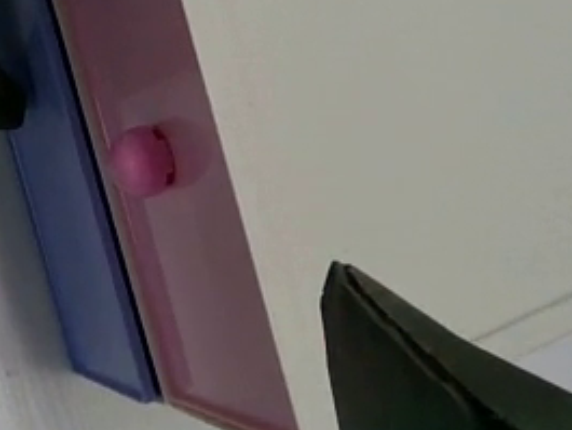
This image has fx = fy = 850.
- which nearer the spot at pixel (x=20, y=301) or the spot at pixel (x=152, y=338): spot at pixel (x=152, y=338)
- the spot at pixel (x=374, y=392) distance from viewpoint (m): 0.12
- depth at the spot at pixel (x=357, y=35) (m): 0.22
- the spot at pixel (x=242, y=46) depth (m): 0.20
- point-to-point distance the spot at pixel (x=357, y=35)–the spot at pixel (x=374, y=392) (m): 0.12
